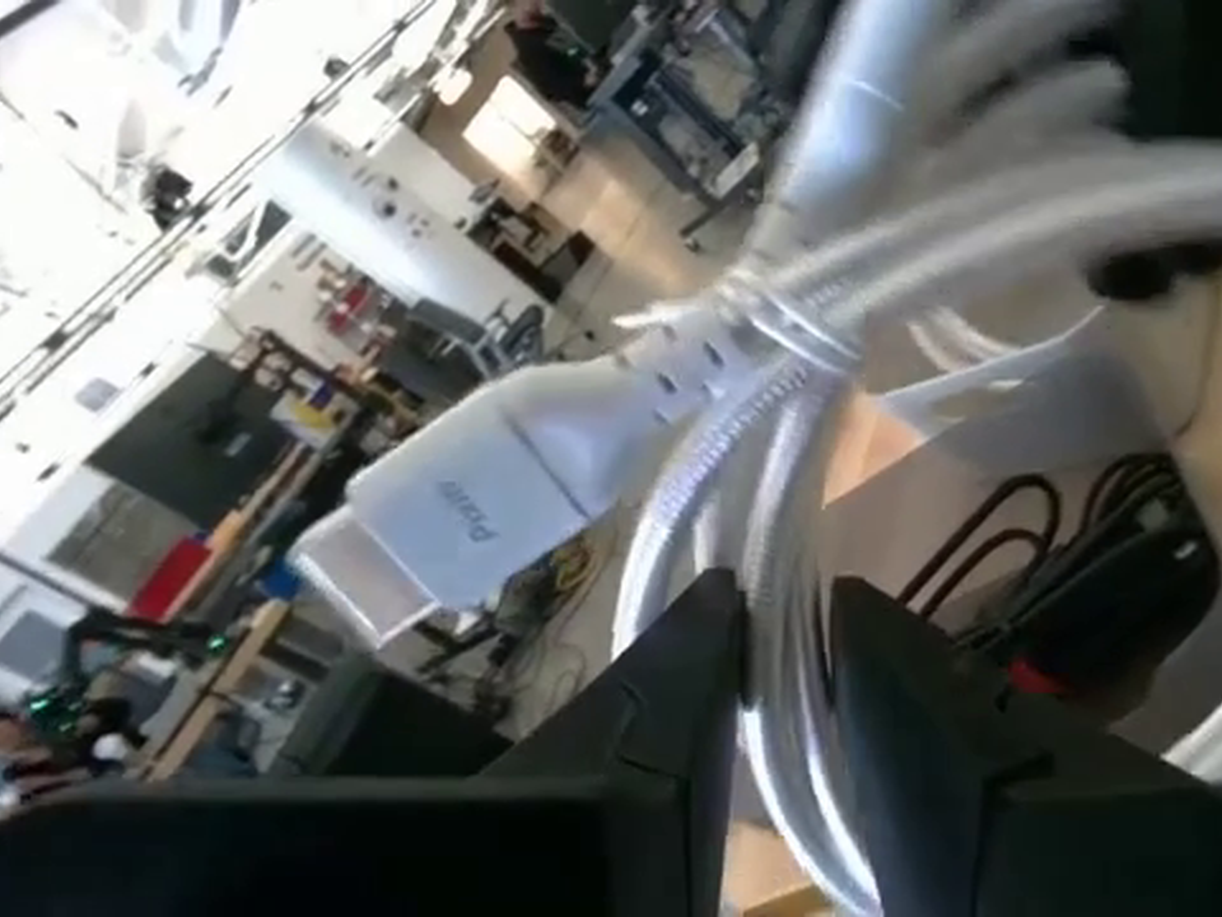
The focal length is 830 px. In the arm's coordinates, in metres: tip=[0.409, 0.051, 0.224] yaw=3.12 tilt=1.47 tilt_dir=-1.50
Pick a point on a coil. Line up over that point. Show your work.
Coil: pixel (765, 551)
Where the gripper would land: (786, 610)
Gap right in the image ≈ 0.004 m
Gap up in the image ≈ 0.000 m
Image right, in the arm's axes = (cos(yaw), sin(yaw)) = (cos(3.12), sin(3.12)) = (-1.000, 0.022)
Image up, in the arm's axes = (-sin(yaw), cos(yaw)) = (-0.022, -1.000)
Move = gap right · image right + gap up · image up = 0.004 · (-1.000, 0.022) + 0.000 · (-0.022, -1.000) = (-0.004, 0.000) m
Target = tip + move = (0.409, 0.051) + (-0.004, 0.000) = (0.405, 0.051) m
Distance to move = √((-0.004)² + 0.000²) = 0.004 m
Lined up to begin with (within 0.02 m)? 0.004 < 0.02, so yes
